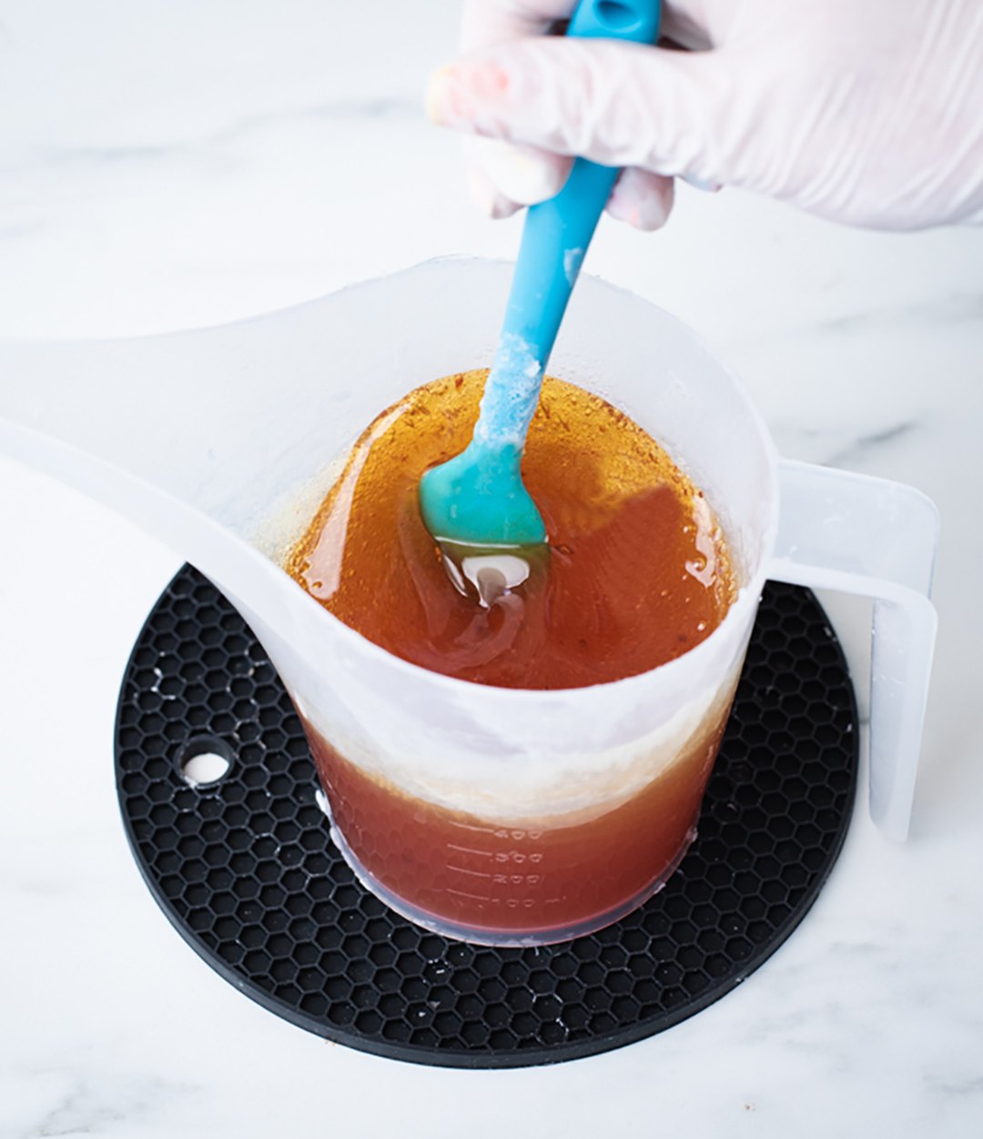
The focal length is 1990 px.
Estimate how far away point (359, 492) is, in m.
0.469
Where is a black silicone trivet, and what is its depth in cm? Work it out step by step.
Pixel: (407, 971)
Endpoints: (127, 834), (828, 868)
Size in pixels = √((828 − 127)² + (868 − 834)²) = 702 px
Physical size ≈ 16.9 cm
Distance = focal length × physical size / size in pixels = 1990 × 16.9 / 702 = 47.9 cm
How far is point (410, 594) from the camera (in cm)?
46.0
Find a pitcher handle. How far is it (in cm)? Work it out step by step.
Pixel: (901, 589)
Endpoints: (839, 473), (905, 839)
Size in pixels = √((905 − 839)² + (839 − 473)²) = 372 px
Physical size ≈ 8.1 cm
Distance = focal length × physical size / size in pixels = 1990 × 8.1 / 372 = 43.3 cm
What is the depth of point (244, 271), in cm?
59.5
